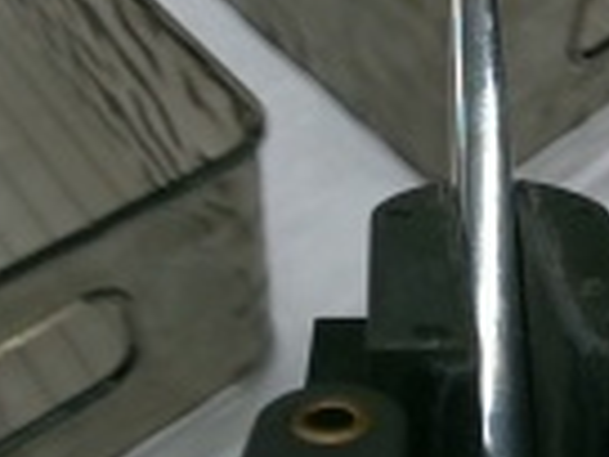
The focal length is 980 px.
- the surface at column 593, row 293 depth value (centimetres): 8.4
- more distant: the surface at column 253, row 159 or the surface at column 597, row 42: surface at column 597, row 42
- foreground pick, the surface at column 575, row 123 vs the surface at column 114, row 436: surface at column 114, row 436
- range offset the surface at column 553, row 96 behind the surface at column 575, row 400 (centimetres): 16.4
